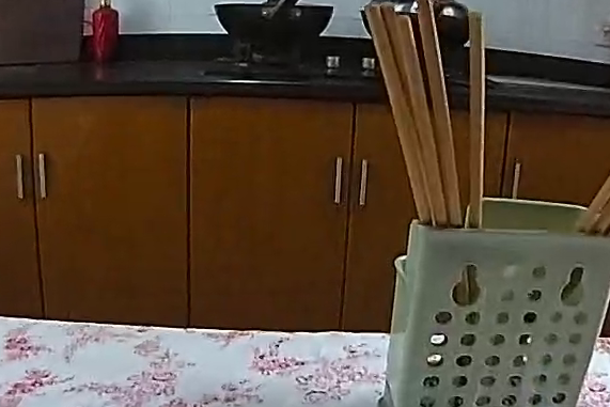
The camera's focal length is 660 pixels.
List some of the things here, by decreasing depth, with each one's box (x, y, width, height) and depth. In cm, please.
1. wooden cabinet: [190, 98, 165, 232], 151.0 cm
2. wooden cabinet: [31, 97, 157, 229], 150.3 cm

